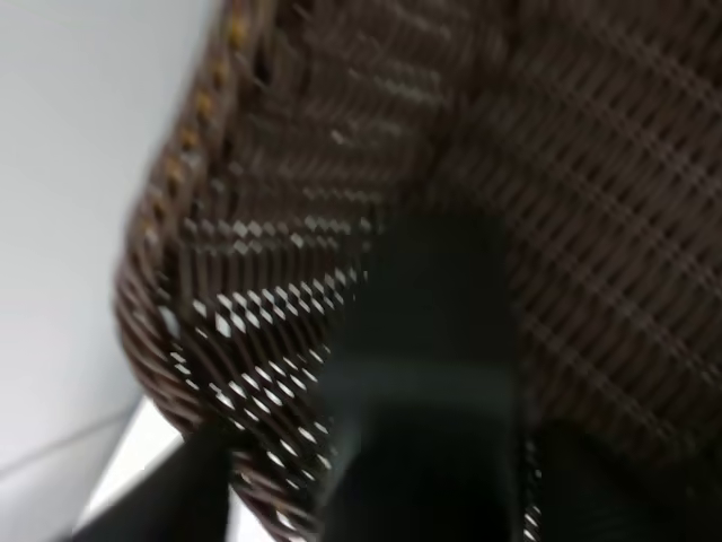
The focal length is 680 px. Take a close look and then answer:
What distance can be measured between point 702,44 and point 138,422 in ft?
0.93

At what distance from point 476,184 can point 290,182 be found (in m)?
0.07

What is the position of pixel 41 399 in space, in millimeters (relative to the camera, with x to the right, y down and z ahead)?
(-140, 57, 303)

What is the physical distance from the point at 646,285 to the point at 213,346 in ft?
0.44

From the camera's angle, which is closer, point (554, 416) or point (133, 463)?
point (554, 416)

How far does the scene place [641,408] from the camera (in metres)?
0.22

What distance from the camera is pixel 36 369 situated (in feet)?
0.94

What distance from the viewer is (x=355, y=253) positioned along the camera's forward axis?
0.25 m

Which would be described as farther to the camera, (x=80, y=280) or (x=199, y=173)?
(x=80, y=280)

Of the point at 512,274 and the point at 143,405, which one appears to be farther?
the point at 143,405

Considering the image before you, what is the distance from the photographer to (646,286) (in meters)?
0.22

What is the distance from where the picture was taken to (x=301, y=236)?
0.23 metres

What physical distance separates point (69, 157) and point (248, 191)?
67 mm

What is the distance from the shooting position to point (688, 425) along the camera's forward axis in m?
0.22

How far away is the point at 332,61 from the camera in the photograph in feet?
0.60

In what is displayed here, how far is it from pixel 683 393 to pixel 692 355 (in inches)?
0.51

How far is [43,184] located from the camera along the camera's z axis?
0.729ft

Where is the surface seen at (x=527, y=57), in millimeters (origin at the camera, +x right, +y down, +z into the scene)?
(52, -66, 217)

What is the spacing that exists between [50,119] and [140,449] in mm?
185

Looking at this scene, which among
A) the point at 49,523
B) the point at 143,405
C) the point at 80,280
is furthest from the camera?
the point at 49,523

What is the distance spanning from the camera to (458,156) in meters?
0.23

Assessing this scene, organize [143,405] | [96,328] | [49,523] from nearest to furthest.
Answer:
1. [96,328]
2. [143,405]
3. [49,523]

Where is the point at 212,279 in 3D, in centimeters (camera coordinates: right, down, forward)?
(-4.5, 0.3, 20.8)
